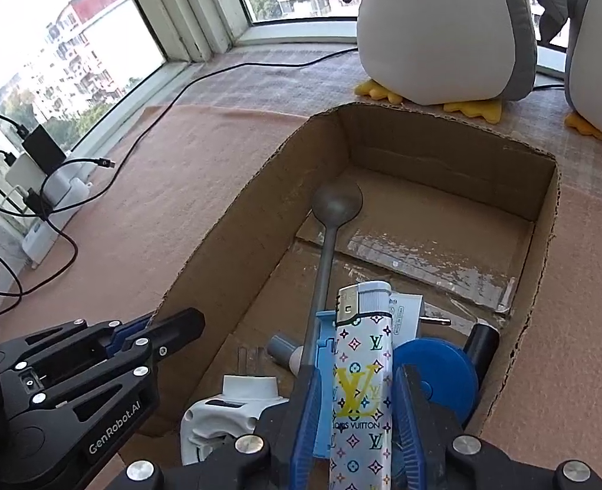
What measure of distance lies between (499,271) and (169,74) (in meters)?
0.585

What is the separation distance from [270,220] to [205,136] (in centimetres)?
21.5

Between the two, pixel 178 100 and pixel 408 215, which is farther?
pixel 178 100

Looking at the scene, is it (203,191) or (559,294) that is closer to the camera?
(559,294)

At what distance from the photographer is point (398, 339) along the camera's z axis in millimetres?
176

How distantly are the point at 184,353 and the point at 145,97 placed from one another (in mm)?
482

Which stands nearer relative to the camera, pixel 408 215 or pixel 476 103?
pixel 408 215

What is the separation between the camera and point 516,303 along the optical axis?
0.176 m

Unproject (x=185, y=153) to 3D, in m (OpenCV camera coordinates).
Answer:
(-0.134, -0.105, 0.396)

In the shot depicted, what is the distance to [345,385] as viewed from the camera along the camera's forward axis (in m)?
0.114

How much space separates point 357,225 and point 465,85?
168 mm

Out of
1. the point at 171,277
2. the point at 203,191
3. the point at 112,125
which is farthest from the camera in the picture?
the point at 112,125

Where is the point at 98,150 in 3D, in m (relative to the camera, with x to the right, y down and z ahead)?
(-0.316, -0.151, 0.489)

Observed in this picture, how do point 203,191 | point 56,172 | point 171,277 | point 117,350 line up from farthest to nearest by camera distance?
point 56,172 → point 203,191 → point 171,277 → point 117,350

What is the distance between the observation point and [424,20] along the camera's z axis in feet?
0.828

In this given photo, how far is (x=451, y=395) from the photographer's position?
0.144 m

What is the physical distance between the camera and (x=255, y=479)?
2.63 inches

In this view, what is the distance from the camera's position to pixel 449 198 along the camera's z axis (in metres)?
0.243

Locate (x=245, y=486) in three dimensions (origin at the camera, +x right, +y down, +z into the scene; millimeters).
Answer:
(-14, 49, 64)

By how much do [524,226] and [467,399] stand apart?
13.3cm

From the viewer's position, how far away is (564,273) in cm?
18.9

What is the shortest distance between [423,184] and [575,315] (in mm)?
143

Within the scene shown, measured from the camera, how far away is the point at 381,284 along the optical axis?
0.431 feet
